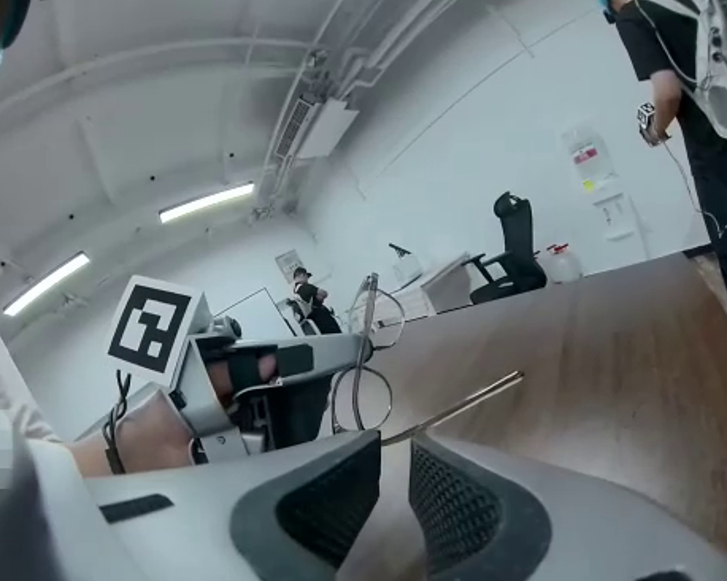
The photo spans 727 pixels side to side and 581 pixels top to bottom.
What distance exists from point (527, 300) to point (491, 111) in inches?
83.59

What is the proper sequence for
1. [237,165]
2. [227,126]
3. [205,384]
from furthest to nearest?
1. [237,165]
2. [227,126]
3. [205,384]

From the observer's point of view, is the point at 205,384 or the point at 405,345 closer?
the point at 205,384

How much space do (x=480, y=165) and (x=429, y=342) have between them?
2.088 m

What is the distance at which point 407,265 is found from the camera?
2.463m

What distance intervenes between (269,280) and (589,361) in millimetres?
4401

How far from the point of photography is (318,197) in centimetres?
405.6

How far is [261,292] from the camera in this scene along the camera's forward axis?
3.637 meters

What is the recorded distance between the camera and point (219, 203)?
135.81 inches

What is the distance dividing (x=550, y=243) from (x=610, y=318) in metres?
2.009

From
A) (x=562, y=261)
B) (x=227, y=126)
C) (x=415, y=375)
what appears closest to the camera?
(x=415, y=375)

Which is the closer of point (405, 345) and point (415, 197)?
point (405, 345)

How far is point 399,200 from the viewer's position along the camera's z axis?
2.908 metres

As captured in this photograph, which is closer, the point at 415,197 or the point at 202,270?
the point at 415,197

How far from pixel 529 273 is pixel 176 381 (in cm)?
188.7

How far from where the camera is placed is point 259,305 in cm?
358.3

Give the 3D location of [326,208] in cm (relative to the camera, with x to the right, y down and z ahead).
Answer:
(-63.6, -137.3, 402.0)

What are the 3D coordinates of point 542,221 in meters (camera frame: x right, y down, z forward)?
(1.559, -0.660, 1.779)

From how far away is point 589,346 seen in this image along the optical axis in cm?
27.4

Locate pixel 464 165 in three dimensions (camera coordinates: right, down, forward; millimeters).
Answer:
(955, -1255, 2138)

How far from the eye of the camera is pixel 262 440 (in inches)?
5.48

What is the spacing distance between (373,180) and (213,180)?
2.154 meters

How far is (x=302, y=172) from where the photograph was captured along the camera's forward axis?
3918mm
